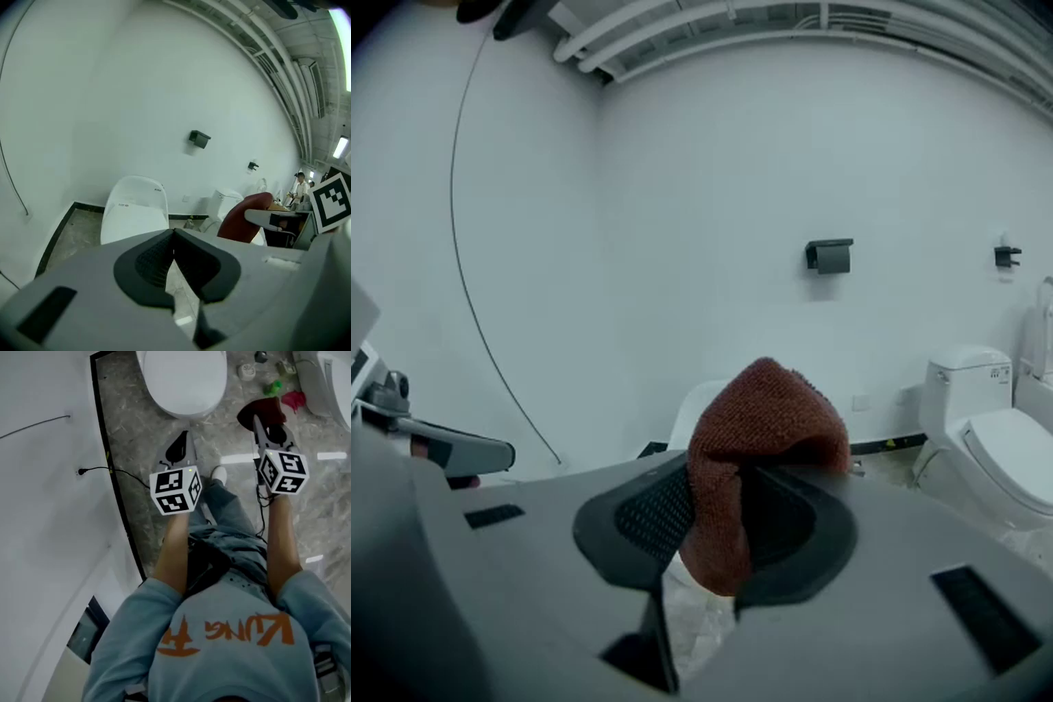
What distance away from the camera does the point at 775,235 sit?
2.534 ft

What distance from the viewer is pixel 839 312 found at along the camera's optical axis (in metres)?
0.768

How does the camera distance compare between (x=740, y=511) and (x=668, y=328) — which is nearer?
(x=740, y=511)

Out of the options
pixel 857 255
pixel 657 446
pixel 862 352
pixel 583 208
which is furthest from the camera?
pixel 657 446

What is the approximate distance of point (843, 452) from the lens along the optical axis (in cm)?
6.9

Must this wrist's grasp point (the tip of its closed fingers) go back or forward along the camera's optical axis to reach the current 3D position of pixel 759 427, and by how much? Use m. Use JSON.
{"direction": "back", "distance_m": 0.035}

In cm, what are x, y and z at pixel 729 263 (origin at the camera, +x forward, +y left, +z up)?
(86.9, -12.1, 38.9)

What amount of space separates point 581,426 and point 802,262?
1223 mm

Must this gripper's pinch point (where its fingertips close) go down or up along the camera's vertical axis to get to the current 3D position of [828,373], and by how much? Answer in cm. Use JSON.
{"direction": "down", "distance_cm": 5.6}

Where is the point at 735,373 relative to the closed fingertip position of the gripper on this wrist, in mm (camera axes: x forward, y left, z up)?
(893, -160, -61)

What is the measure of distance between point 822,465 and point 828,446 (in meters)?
0.011

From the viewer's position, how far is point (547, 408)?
732 mm

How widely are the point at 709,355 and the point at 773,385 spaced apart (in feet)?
3.105

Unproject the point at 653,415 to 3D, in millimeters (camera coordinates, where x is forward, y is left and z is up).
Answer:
(1247, 305, -403)

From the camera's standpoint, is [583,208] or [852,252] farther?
[583,208]

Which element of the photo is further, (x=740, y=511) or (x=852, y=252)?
(x=852, y=252)

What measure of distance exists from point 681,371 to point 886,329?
40.08 inches

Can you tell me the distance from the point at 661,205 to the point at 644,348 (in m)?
0.751

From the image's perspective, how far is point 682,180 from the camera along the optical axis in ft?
2.692

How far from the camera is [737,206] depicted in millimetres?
785

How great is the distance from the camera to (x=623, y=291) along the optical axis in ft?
3.541

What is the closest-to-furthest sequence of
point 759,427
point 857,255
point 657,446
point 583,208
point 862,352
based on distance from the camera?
point 759,427 < point 857,255 < point 862,352 < point 583,208 < point 657,446

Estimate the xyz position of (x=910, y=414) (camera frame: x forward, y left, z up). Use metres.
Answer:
(0.741, -1.065, -0.342)

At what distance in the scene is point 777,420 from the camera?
7.0 centimetres

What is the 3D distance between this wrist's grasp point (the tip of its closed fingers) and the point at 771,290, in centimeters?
85.3

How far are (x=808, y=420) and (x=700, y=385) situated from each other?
71.0 cm

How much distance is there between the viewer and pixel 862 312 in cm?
73.4
